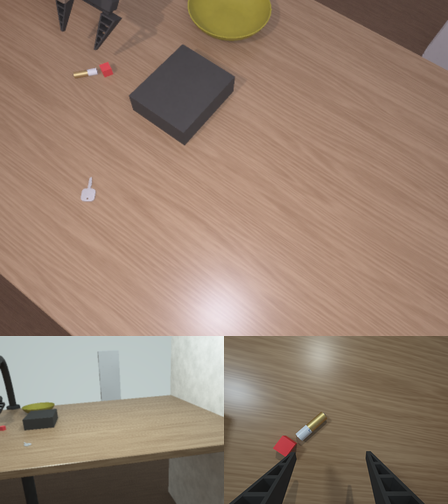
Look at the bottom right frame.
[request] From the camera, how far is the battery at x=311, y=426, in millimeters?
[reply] That's 187 mm.
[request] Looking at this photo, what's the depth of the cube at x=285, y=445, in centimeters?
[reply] 17.2 cm.
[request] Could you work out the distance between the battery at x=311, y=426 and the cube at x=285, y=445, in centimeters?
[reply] They're about 4.3 cm apart.
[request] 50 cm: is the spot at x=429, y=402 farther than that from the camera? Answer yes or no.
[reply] No
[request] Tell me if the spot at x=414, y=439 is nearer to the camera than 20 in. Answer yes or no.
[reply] Yes
